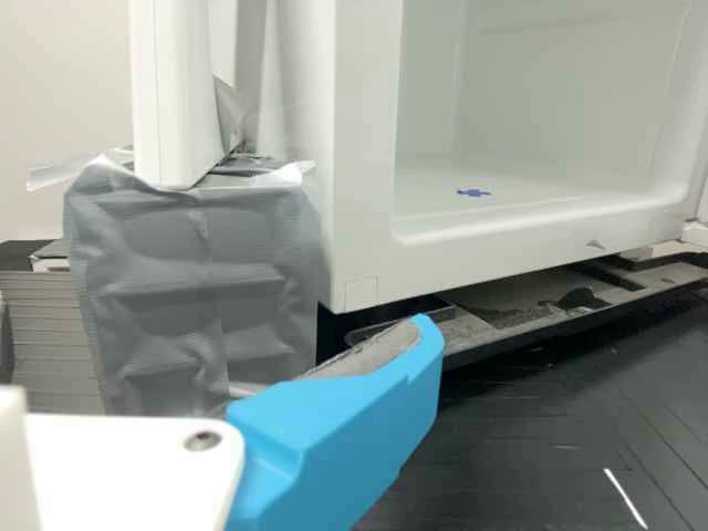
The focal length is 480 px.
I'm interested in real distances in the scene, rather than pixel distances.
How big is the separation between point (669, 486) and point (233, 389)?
0.602 ft

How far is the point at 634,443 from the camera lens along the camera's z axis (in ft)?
0.706

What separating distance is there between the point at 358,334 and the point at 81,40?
0.667 m

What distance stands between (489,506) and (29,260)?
482mm

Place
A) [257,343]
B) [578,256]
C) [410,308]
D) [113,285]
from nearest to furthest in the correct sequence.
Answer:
[113,285] < [257,343] < [410,308] < [578,256]

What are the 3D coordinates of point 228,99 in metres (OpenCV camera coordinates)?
(-0.063, -0.081, 0.236)

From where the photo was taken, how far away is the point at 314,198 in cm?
20.3

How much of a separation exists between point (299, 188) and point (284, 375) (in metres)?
0.088

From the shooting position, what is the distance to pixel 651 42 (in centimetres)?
37.8

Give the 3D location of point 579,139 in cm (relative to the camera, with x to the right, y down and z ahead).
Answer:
(20.2, -11.5, 44.4)

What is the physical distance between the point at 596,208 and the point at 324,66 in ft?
0.715

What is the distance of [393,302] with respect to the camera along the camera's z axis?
10.73 inches

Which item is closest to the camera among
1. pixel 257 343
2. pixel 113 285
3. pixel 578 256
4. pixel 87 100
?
pixel 113 285

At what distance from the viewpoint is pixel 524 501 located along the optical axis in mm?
185

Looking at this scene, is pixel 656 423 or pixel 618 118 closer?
pixel 656 423

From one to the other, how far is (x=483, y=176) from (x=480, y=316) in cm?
20.5

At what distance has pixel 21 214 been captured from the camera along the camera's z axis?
740mm

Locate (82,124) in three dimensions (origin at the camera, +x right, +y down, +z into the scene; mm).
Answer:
(-400, -204, 707)

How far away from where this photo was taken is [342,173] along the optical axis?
0.714ft

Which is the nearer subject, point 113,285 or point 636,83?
point 113,285

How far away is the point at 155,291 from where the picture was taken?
19.3 cm

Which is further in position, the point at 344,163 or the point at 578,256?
the point at 578,256

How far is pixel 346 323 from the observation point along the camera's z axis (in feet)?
0.842
